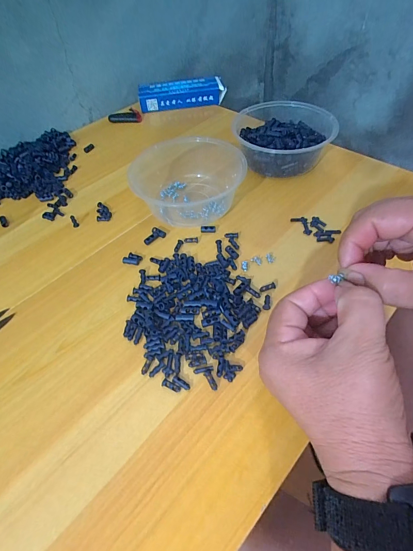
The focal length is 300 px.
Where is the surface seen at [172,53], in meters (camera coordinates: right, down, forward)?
(-0.068, -0.445, 0.605)

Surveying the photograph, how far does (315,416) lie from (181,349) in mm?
143

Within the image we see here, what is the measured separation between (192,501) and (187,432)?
0.04m

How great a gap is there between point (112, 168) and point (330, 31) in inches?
25.05

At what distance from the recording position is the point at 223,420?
24.2 cm

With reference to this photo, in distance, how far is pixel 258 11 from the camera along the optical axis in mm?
684

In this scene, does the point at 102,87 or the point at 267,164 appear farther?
the point at 102,87

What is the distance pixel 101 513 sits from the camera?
0.21 meters

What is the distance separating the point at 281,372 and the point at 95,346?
0.19 m

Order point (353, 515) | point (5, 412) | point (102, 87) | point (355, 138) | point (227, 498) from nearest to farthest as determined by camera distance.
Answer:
point (353, 515)
point (227, 498)
point (5, 412)
point (102, 87)
point (355, 138)

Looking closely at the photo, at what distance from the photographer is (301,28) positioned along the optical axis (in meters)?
0.73

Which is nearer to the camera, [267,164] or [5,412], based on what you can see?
[5,412]

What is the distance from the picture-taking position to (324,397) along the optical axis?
0.16 meters

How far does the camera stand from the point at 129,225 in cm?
38.7

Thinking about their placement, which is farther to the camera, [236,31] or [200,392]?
[236,31]

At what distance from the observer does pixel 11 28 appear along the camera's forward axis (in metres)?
0.42

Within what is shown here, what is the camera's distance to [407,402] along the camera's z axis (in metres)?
0.32

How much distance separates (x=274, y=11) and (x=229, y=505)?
3.043 feet

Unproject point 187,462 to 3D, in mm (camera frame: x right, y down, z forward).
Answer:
(-14, 140, 226)

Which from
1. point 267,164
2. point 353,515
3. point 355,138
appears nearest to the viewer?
point 353,515

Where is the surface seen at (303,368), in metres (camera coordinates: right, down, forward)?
(0.054, 0.052, 0.167)

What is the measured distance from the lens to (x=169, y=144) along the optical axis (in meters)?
0.41

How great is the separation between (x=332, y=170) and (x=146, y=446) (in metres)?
0.42
